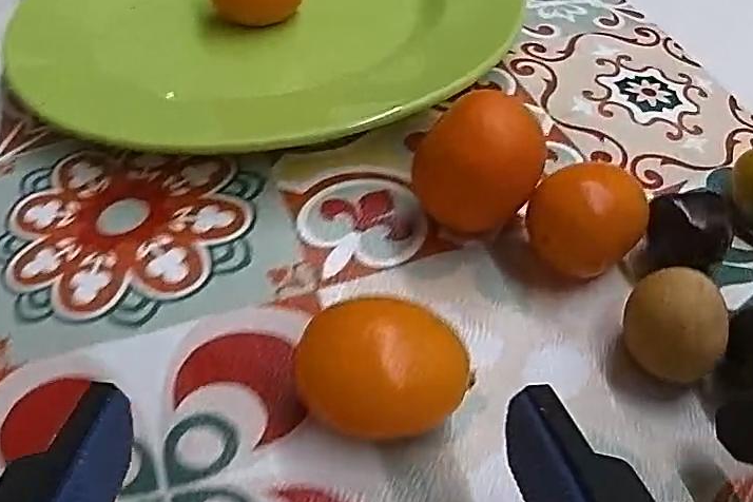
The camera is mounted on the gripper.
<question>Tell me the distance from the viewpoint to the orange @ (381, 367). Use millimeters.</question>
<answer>129 mm, roughly.</answer>
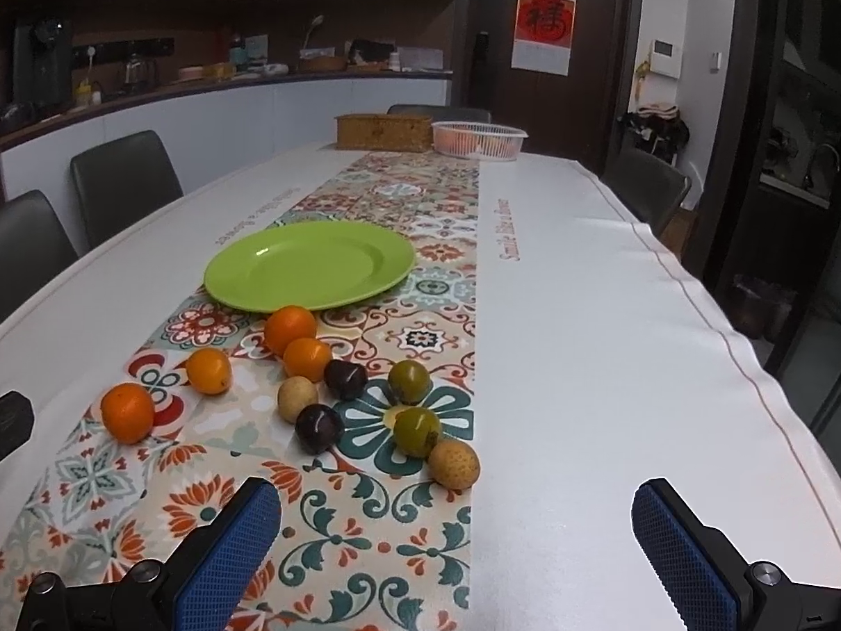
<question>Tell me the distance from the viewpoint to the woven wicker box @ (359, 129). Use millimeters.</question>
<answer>1024 mm, roughly.</answer>
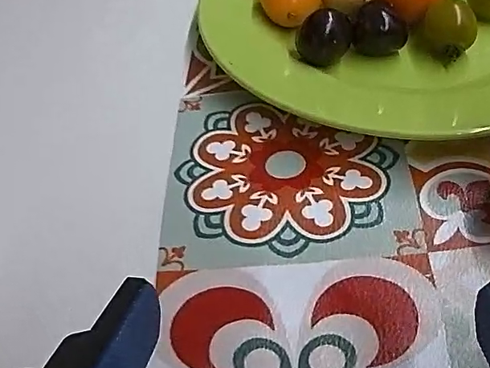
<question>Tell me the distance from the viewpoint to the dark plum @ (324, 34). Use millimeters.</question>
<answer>214 mm, roughly.</answer>
